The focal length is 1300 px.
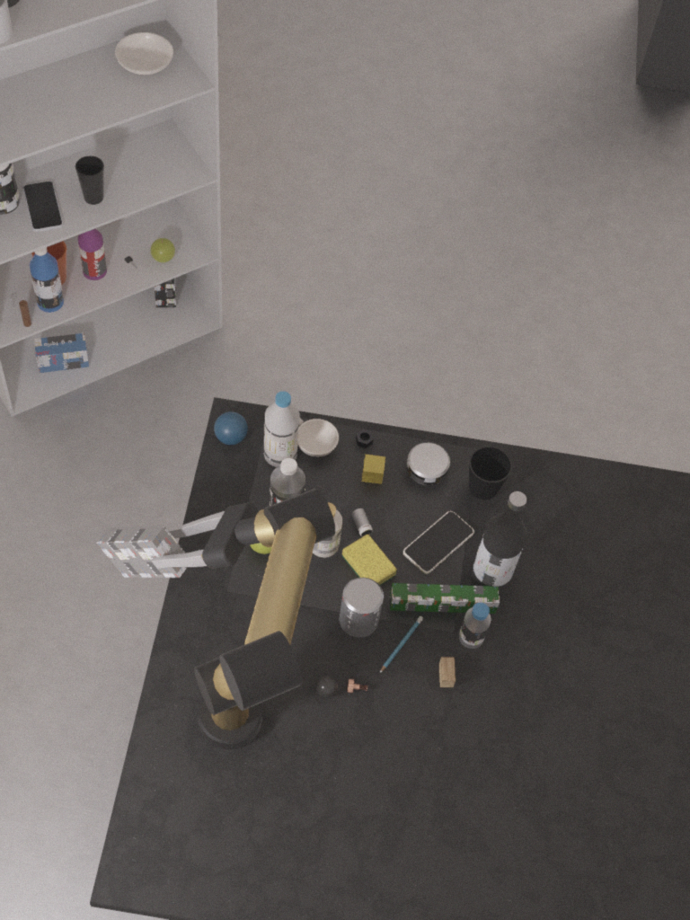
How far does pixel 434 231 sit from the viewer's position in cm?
400.7

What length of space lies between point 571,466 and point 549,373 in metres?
1.107

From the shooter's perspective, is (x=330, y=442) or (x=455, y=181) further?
(x=455, y=181)

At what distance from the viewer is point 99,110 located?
2931 millimetres

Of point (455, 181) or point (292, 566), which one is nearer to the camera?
point (292, 566)

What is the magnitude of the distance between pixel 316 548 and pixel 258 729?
376mm

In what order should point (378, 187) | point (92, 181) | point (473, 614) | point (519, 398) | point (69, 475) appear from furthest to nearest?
point (378, 187) → point (519, 398) → point (69, 475) → point (92, 181) → point (473, 614)

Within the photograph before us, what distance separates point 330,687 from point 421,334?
1.660 meters

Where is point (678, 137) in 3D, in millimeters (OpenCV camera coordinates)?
(1102, -1064, 4304)

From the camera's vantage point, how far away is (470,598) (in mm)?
2443

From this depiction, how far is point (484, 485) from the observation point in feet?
8.381

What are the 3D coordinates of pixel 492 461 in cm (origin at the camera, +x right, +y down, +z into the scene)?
(29.6, 0.3, 260.9)

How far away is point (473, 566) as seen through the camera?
8.154 ft

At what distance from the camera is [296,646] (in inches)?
95.23

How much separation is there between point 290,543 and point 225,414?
1.965ft

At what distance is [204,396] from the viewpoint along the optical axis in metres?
3.617

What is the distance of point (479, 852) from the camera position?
2.237 m
